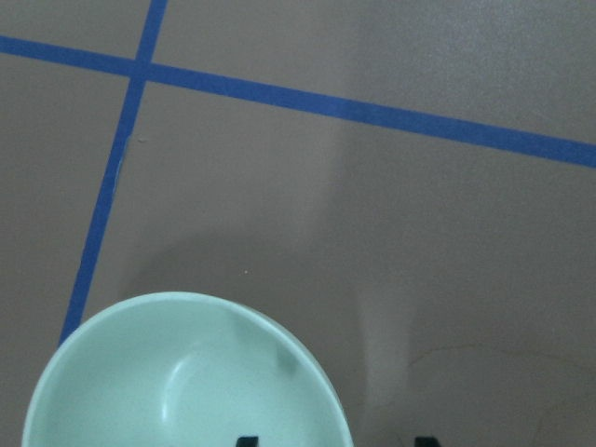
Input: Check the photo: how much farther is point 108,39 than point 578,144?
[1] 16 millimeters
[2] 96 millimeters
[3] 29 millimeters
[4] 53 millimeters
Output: [4] 53 millimeters
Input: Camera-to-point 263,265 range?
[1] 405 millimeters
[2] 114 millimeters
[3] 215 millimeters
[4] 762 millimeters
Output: [3] 215 millimeters
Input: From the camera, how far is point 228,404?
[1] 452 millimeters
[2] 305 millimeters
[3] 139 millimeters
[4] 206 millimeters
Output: [4] 206 millimeters
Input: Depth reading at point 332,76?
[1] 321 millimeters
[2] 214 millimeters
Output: [2] 214 millimeters
